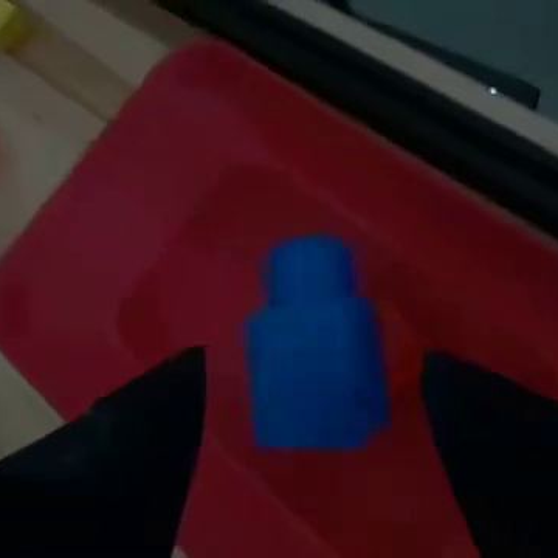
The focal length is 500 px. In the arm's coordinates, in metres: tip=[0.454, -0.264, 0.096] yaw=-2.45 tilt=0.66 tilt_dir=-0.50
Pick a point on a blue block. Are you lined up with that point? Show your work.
Blue block: pixel (312, 344)
Going straight down, the gripper lands at: (336, 373)
Error right in the picture ≈ -0.006 m
Error up in the picture ≈ 0.008 m
Picture right, in the arm's axes = (cos(yaw), sin(yaw)) = (cos(-2.45), sin(-2.45)) = (-0.770, -0.638)
Picture up, in the arm's axes = (-sin(yaw), cos(yaw)) = (0.638, -0.770)
Move = error right · picture right + error up · picture up = -0.006 · (-0.770, -0.638) + 0.008 · (0.638, -0.770) = (0.010, -0.002) m
Target = tip + move = (0.454, -0.264) + (0.010, -0.002) = (0.464, -0.266) m
Length of the move = √(0.010² + (-0.002)²) = 0.010 m
Lined up (within 0.02 m)? 0.010 < 0.02, so yes
